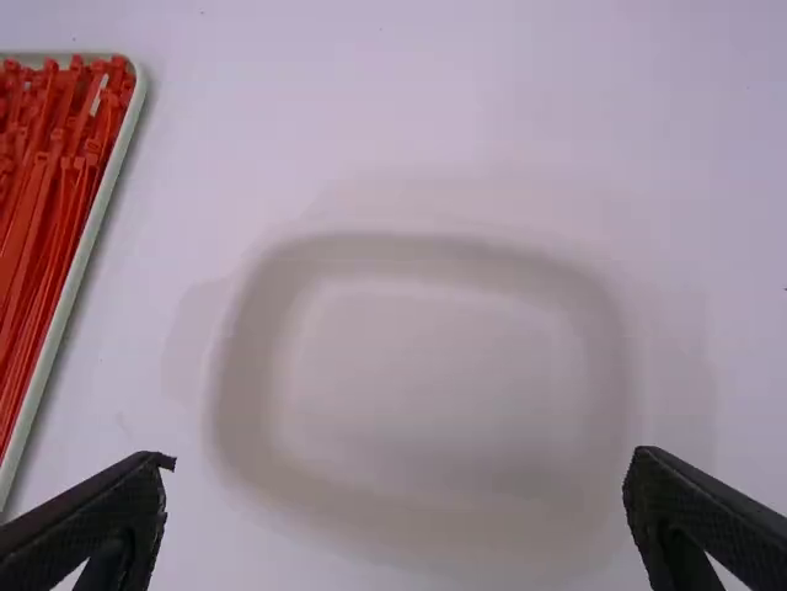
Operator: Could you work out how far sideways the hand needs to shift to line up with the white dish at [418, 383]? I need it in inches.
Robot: 0.4 right
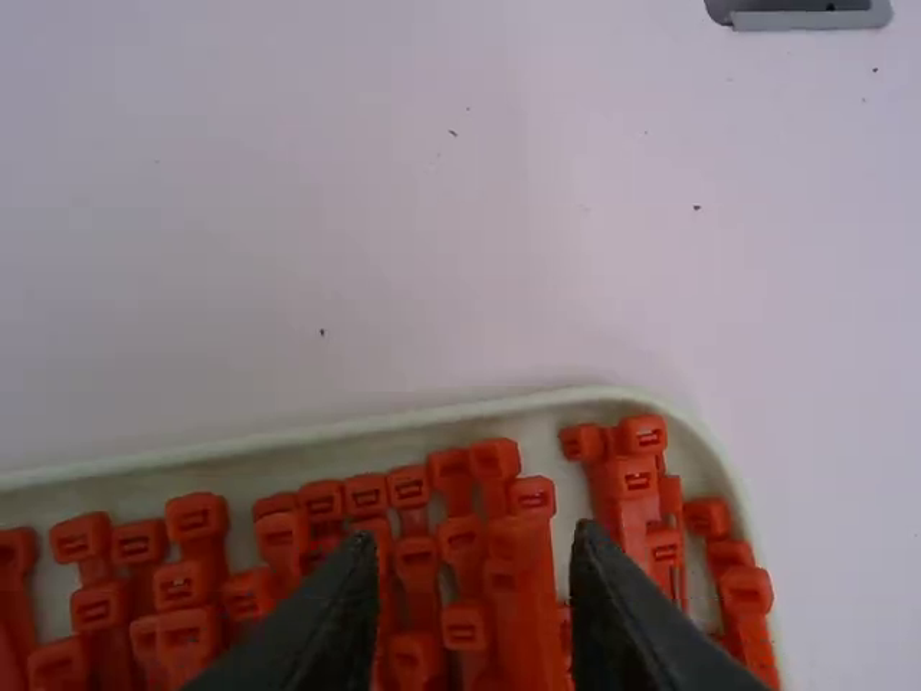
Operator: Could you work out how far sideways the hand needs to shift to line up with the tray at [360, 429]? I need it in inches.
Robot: 1.0 left
